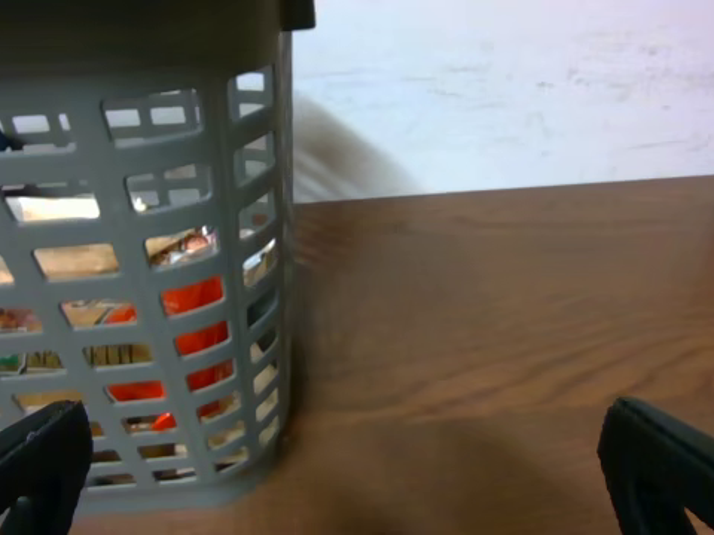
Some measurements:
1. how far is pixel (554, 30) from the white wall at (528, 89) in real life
66 mm.
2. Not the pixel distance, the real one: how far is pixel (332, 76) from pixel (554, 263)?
314 mm.
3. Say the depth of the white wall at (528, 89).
569 mm.
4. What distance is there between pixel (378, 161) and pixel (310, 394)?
342 mm.
